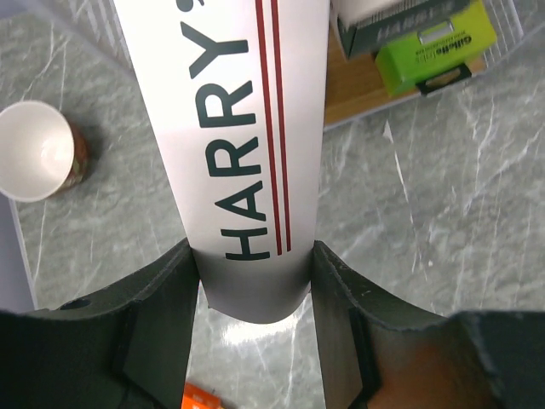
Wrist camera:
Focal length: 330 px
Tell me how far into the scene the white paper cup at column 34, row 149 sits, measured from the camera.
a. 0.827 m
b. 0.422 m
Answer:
b
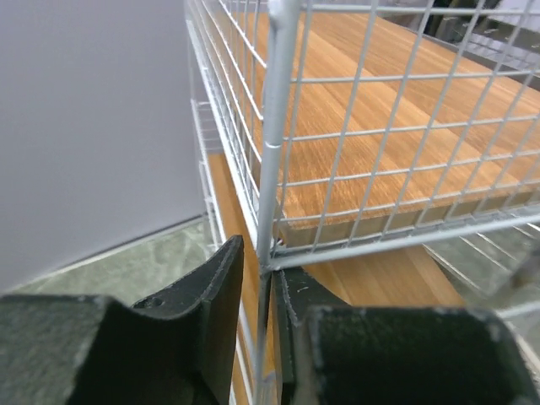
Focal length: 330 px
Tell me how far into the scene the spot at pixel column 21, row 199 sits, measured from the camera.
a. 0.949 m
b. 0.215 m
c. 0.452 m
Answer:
c
